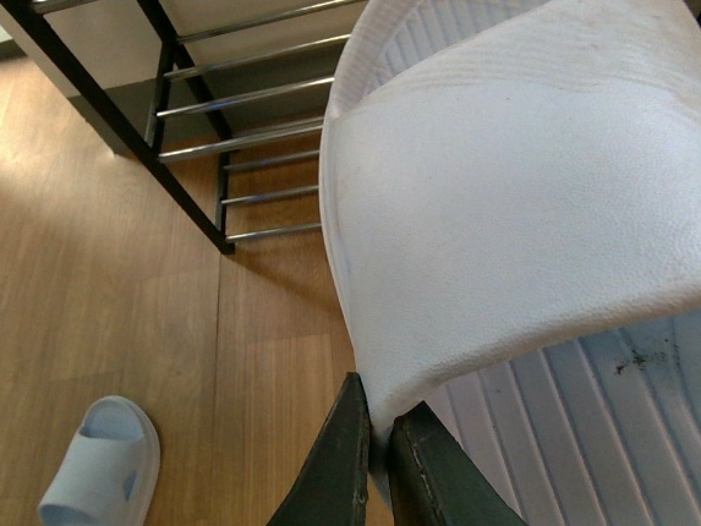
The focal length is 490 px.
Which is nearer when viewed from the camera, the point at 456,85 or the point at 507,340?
the point at 507,340

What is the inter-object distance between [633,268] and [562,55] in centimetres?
4.5

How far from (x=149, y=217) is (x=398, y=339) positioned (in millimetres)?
760

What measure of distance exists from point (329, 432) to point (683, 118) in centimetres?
7.2

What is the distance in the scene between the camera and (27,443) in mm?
621

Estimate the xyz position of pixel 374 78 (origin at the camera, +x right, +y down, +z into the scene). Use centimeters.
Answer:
(0.7, -5.0, 13.4)

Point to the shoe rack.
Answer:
(108, 109)

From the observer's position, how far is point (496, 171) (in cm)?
8.2

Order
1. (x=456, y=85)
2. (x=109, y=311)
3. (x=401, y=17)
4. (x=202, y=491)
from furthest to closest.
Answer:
(x=109, y=311) > (x=202, y=491) > (x=401, y=17) > (x=456, y=85)

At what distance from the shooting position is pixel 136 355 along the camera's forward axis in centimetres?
64.9

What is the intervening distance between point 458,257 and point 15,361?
79.8 cm

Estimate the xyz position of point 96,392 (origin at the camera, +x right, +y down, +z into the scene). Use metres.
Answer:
(-0.341, 0.173, 0.635)

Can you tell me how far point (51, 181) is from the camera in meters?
0.85

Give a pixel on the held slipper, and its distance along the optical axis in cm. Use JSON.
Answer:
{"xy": [522, 188], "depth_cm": 7.8}

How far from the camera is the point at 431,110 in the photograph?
10.0 cm

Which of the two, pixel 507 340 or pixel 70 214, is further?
pixel 70 214

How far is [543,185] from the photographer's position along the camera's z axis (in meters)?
0.08

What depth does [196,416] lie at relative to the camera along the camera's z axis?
1.963ft

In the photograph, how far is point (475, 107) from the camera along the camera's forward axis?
0.09 m
